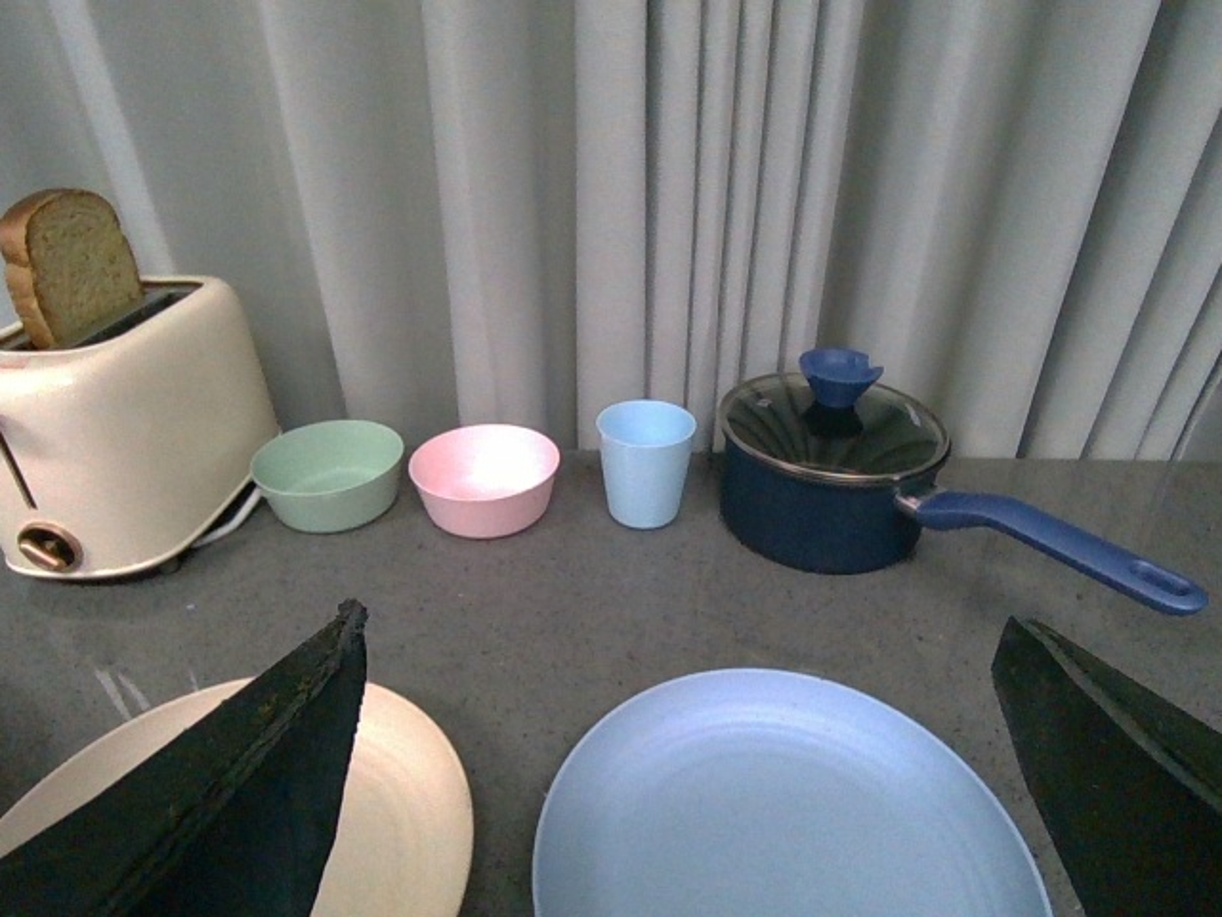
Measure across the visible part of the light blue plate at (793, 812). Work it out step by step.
Actual size ≈ 21.5 cm
Opposite edges: (548, 792), (990, 792)
Apparent size = 990 - 548 = 442 px
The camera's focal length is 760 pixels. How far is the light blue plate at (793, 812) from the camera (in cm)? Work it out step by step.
Distance = focal length × actual size / apparent size = 760 × 21.5 / 442 = 37.0 cm
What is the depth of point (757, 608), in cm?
52.9
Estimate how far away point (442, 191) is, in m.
0.590
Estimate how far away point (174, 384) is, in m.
0.541
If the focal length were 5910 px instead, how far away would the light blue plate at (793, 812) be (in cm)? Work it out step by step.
Distance = focal length × actual size / apparent size = 5910 × 21.5 / 442 = 287.5 cm
